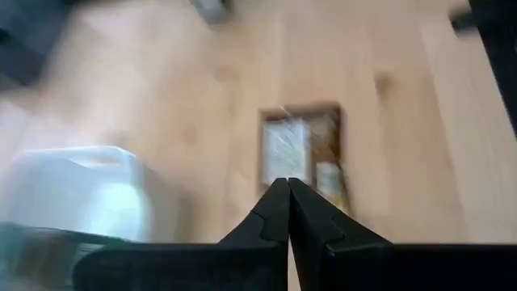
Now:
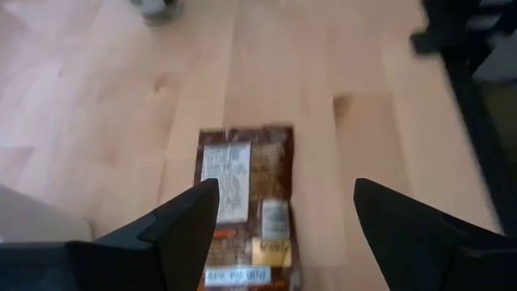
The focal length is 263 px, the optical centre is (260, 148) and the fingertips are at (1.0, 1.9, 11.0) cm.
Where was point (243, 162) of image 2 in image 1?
[298, 134]
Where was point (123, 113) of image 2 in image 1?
[194, 101]
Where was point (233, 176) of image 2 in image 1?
[290, 146]
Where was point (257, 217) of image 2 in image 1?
[313, 176]
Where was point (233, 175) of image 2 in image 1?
[291, 144]
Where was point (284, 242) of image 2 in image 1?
[337, 195]
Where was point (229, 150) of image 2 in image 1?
[284, 125]
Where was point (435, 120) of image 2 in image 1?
[473, 92]
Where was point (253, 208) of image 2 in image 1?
[309, 169]
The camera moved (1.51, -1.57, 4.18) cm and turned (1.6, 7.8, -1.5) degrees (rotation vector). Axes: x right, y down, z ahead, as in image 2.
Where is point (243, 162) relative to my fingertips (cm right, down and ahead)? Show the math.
Match in image 1: (298, 134)
Lens distortion: small
Corrected for the turn = (298, 134) rotated by (-1.6, -7.8, 1.5) degrees = (262, 142)
Parallax in y = 142 - 162 = -20 px
Pixels from centre = 142 - 148 = -6 px
Depth = (focal length · move down - pixels from centre · move ahead) / parallax = (263 · (-1.57) - (-6) · 4.18) / (-20) = (-412.91 - (-25.08)) / (-20) = -387.83 / (-20) = 19.4 cm
Right of the camera = (x - centre x) · depth / focal length = (243 - 260) · 19.4 / 263 = -1.3 cm
Down from the camera = (y - centre y) · depth / focal length = (162 - 148) · 19.4 / 263 = 1.0 cm
From the fingertips = (right, down, depth) - fingertips = (-1.3, 1.0, 19.4) - (1.0, 1.9, 11.0) = (-2.3, -0.9, 8.4) cm
Between the fingers? no
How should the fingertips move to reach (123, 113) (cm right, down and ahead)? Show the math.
Match in image 1: (194, 101)
Lens distortion: small
Corrected for the turn = (194, 101) rotated by (-1.6, -7.8, 1.5) degrees = (156, 104)
Parallax in x = 156 - 123 = 33 px
Pixels from centre = 156 - 260 = -104 px
Depth = (focal length · move right - pixels from centre · move ahead) / parallax = (263 · 1.51 - (-104) · 4.18) / 33 = (397.13 - (-434.72)) / 33 = 831.85 / 33 = 25.2 cm
Right of the camera = (x - centre x) · depth / focal length = (123 - 260) · 25.2 / 263 = -13.1 cm
Down from the camera = (y - centre y) · depth / focal length = (113 - 148) · 25.2 / 263 = -3.4 cm
From the fingertips = (right, down, depth) - fingertips = (-13.1, -3.4, 25.2) - (1.0, 1.9, 11.0) = (-14.1, -5.3, 14.2) cm
Between the fingers? no
